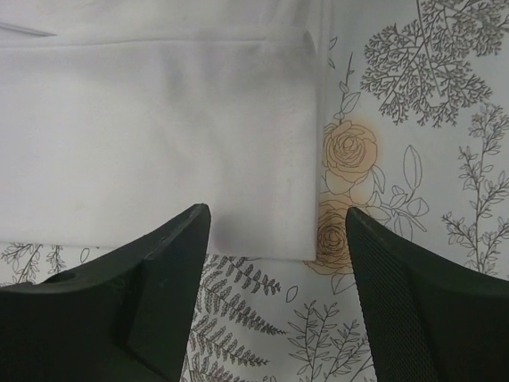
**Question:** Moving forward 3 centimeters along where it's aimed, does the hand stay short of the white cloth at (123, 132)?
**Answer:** Yes.

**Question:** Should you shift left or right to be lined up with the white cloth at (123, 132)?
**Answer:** left

